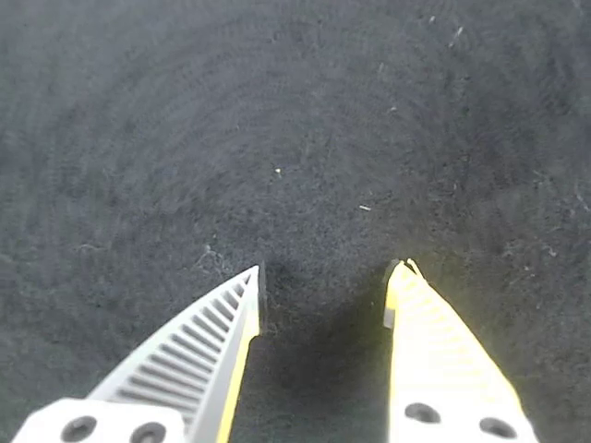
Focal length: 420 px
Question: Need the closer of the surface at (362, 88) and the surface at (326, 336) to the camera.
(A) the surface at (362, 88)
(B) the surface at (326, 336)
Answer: (A)

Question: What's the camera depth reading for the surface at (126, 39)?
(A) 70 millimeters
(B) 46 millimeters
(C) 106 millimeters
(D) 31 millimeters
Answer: (C)

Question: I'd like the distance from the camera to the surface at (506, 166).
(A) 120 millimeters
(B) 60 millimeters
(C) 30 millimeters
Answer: (A)

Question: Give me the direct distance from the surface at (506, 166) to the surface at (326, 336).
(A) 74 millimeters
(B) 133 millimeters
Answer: (A)

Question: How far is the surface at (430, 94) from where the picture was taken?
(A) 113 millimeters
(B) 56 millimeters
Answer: (A)

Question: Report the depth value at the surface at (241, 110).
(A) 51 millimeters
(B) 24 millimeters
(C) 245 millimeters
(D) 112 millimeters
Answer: (D)

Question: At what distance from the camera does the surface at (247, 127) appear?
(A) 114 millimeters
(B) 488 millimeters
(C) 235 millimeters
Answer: (A)

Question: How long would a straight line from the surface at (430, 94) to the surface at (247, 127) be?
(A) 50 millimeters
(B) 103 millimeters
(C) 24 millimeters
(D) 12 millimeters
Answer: (A)

